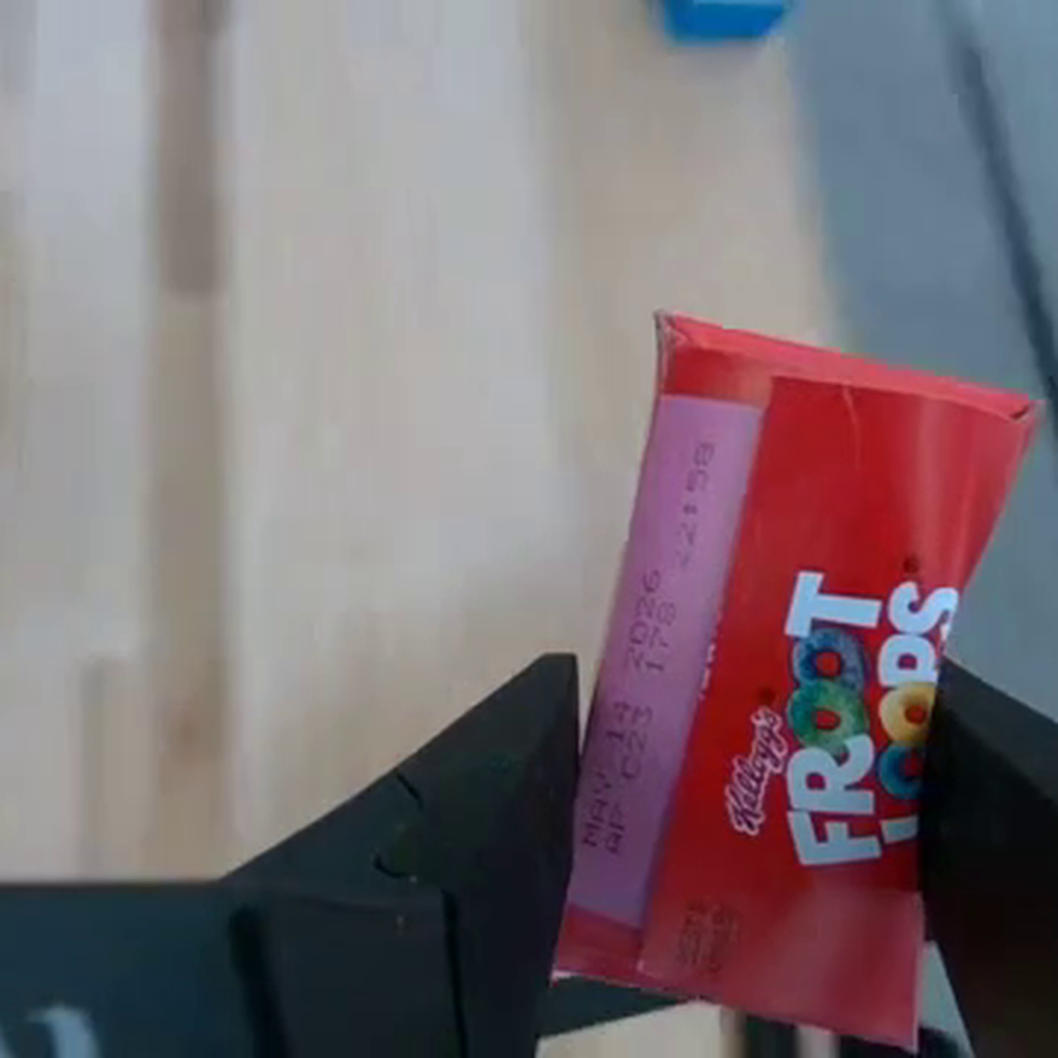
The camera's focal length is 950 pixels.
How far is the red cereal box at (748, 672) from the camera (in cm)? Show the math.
Physical span ≈ 3.2 cm
Edges: (608, 645), (931, 709)
Span in pixels = √((931 − 608)² + (709 − 645)²) = 329 px
Distance from the camera = focal length × physical span ÷ span in pixels = 950 × 3.2 ÷ 329 = 9.2 cm
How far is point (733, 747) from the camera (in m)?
0.093
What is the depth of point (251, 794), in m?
0.220
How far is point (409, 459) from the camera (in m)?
0.258
